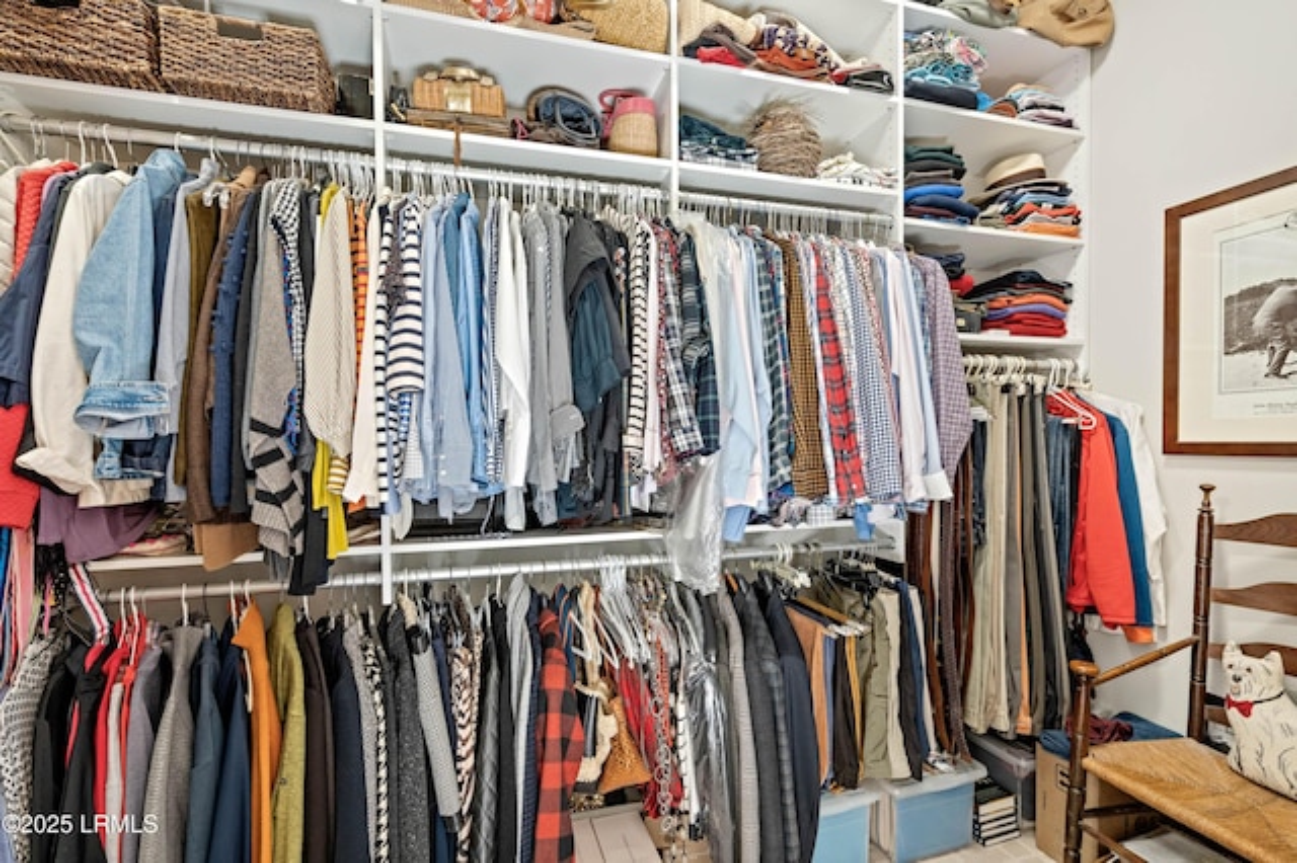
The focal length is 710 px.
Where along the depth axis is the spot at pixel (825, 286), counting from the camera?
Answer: 1937 millimeters.
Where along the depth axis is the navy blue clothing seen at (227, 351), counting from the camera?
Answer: 1516 millimeters.
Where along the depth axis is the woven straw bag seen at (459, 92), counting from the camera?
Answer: 1911 millimeters.
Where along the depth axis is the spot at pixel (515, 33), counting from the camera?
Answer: 1871 millimeters.
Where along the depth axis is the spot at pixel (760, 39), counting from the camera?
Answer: 2124 millimeters.
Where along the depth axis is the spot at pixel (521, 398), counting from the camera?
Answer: 1630 millimeters.
